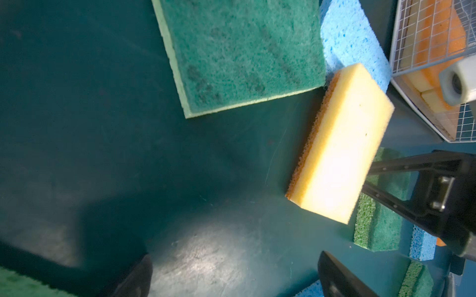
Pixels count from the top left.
Prompt: Need the left-right offset of the blue sponge at 351,43 wrt the fingertips.
Response: Right by 4 inches.

Prompt: Would moving the gripper 3 inches in its pointing direction leave it still before the blue sponge at 351,43? Return a boolean.
Response: True

Prompt: how much up/down does the arm need to go, in the gripper's frame, to face the green sponge at 245,53 straight on
Response: Up by 4 inches.

